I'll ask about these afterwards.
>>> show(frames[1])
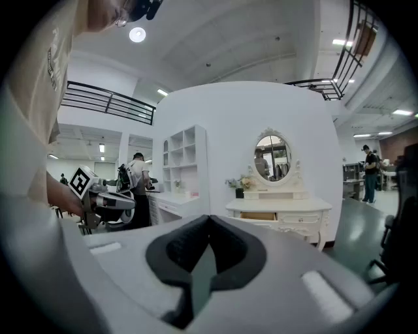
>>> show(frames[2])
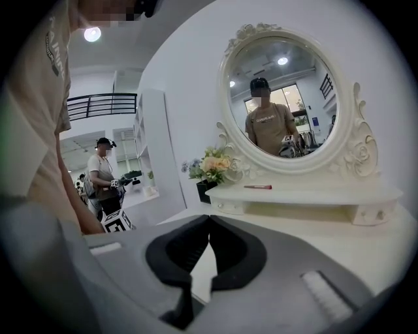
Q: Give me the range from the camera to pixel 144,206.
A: Pixel 144,206 sits about 2.6 feet away.
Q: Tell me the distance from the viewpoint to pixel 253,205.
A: Roughly 1.3 feet from the viewpoint.
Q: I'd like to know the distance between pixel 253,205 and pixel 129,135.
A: Straight line: 13.2 feet.
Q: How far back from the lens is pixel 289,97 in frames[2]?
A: About 0.9 feet from the camera.
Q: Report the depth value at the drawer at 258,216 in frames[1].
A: It's 2.9 feet away.
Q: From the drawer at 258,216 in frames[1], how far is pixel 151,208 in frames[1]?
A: Estimated: 5.7 feet.
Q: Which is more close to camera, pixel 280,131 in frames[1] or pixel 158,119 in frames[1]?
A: Going with pixel 280,131 in frames[1].
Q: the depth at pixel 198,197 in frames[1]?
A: Approximately 4.7 feet.
